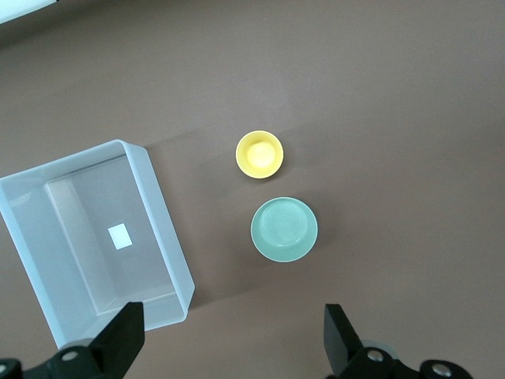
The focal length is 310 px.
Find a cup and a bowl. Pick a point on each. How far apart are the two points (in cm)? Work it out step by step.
Cup: pixel (259, 154), depth: about 56.1 cm
Bowl: pixel (284, 229), depth: about 58.9 cm
Difference in the image plane: about 14.8 cm
Depth difference = 58.9 - 56.1 = 2.8 cm
Straight-line distance = sqrt(difference in the image plane^2 + depth difference^2) = sqrt(14.8^2 + 2.8^2) = 15.1 cm
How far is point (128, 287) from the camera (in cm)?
62.7
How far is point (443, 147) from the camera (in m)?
0.556
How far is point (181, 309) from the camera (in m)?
0.552
